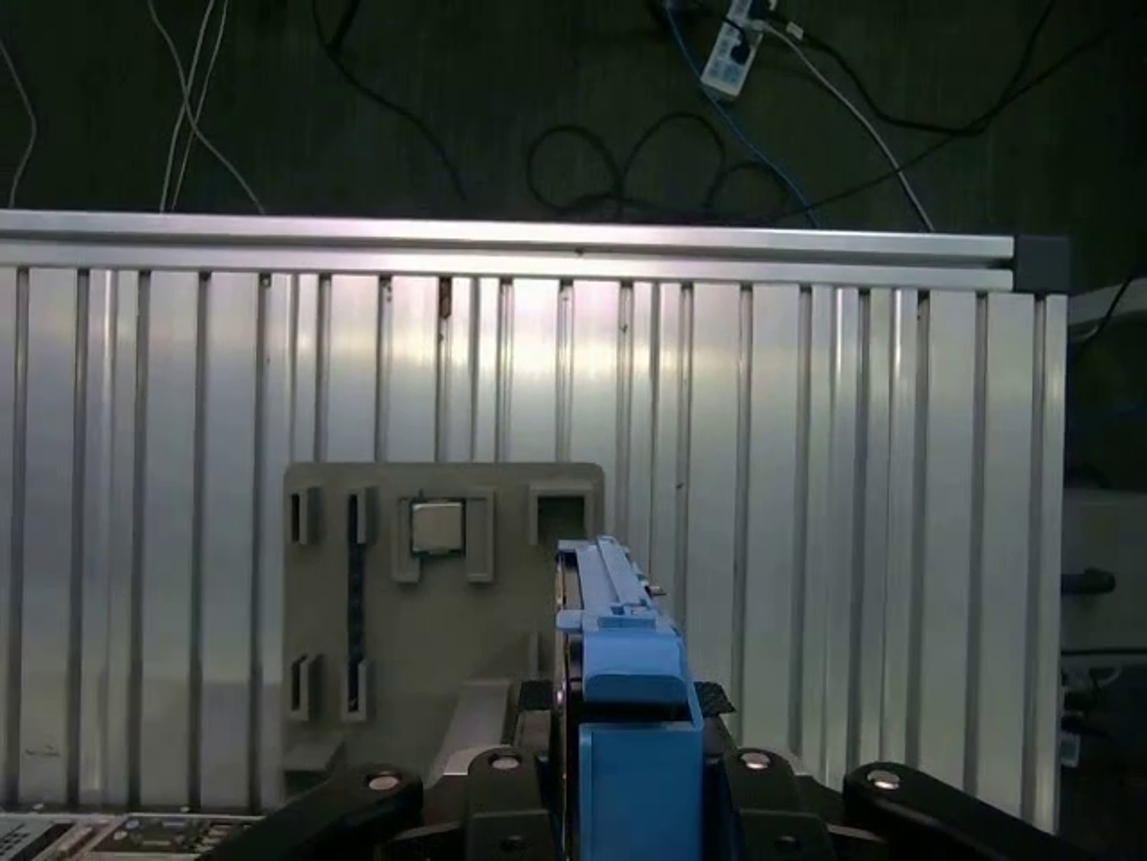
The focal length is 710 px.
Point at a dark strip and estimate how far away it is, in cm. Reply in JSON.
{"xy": [355, 612], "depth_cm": 45.1}
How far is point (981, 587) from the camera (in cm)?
47.1
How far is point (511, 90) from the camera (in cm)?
129.4
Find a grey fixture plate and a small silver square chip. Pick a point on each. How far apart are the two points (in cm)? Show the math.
Grey fixture plate: at (414, 594), depth ≈ 45.9 cm
Small silver square chip: at (434, 524), depth ≈ 45.1 cm
Offset in the image plane ≈ 4.8 cm
Depth offset = 45.9 - 45.1 = 0.8 cm
Distance = √(offset in the image plane² + depth offset²) = √(4.8² + 0.8²) = 4.9 cm
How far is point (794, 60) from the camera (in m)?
1.30
